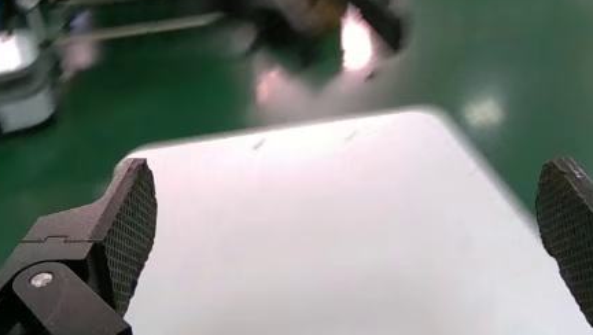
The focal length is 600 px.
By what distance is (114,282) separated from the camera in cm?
11.7

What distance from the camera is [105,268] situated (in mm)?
115

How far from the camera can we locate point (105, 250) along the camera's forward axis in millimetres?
114

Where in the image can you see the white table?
(336, 261)

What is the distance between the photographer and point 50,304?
9.4 cm

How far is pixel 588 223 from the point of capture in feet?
0.390
